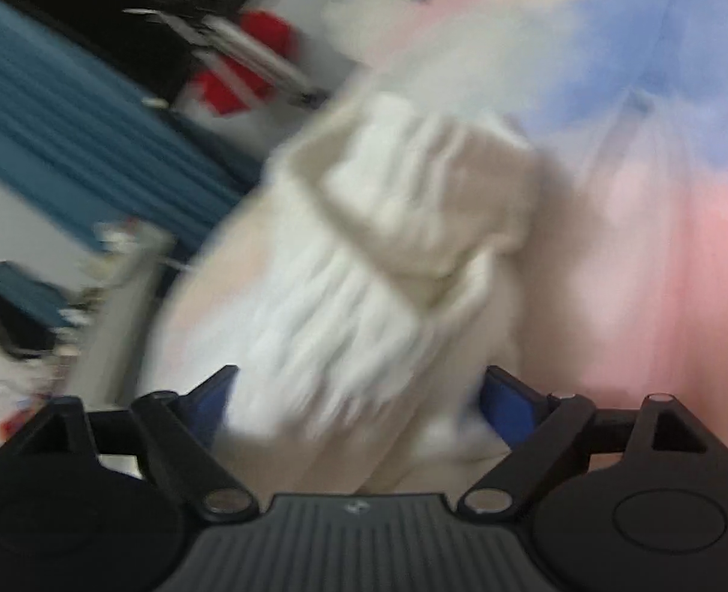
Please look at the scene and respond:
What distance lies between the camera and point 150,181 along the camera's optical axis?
1707 mm

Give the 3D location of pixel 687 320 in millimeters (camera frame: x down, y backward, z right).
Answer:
(11, -131, 117)

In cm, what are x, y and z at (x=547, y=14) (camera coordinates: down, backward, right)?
(-20.3, -25.7, 13.5)

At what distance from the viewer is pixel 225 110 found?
1.353 meters

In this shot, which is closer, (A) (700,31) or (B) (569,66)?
(A) (700,31)

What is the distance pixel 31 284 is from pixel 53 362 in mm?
415

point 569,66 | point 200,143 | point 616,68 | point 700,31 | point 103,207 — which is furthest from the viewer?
point 103,207

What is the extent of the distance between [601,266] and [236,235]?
0.537 metres

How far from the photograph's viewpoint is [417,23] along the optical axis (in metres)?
0.423

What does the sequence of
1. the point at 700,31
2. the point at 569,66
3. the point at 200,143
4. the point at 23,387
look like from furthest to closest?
the point at 23,387 → the point at 200,143 → the point at 569,66 → the point at 700,31

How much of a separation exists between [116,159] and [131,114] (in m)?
0.250

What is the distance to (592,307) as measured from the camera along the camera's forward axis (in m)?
0.163

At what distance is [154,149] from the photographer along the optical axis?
1588 millimetres

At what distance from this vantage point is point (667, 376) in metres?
0.131

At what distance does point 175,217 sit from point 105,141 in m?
0.469

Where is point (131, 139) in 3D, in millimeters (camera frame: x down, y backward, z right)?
(-625, -1557, -946)

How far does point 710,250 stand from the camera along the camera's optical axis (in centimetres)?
13.0

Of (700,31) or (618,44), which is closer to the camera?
(700,31)

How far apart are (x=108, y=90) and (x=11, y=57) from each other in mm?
543

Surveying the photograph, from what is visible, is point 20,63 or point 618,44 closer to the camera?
point 618,44

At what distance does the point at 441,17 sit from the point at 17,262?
2.094 meters

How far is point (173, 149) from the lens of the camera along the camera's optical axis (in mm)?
1594

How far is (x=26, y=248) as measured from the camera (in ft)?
5.484
